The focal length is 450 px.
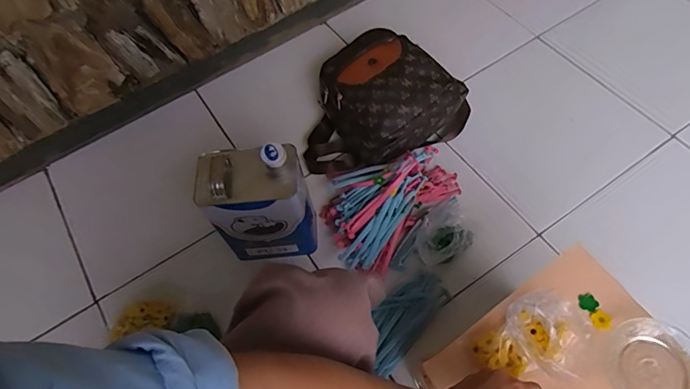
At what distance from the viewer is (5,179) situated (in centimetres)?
98.0

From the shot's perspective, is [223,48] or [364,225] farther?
[223,48]

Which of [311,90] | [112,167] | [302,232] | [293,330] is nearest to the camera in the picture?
[293,330]

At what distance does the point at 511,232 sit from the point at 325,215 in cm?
36.9

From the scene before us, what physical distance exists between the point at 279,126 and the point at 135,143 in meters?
0.357

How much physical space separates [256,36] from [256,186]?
54.5 cm

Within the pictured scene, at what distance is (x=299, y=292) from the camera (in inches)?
16.39

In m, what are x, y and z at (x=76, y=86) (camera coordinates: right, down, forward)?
(-0.565, -0.227, 0.939)

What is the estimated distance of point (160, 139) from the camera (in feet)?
3.628

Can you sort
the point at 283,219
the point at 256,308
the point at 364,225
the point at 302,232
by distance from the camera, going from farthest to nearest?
the point at 302,232, the point at 364,225, the point at 283,219, the point at 256,308

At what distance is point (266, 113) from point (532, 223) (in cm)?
70.6

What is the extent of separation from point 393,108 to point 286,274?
0.530 metres

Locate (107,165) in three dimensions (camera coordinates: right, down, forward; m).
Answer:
(-0.574, -0.071, 1.076)

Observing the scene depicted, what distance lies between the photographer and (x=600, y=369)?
20.69 inches

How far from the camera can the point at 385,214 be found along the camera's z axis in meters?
0.844

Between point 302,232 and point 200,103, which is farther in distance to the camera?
point 200,103

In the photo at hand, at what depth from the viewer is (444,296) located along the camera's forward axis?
80.3 centimetres

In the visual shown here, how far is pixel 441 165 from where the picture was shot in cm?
95.4

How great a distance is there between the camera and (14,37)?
0.824 meters

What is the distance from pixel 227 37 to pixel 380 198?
0.571 meters

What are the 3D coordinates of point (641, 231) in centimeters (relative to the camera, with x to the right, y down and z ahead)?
(57.9, 7.3, 87.1)

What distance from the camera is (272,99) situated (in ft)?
3.861

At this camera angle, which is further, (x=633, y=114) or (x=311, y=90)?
(x=311, y=90)
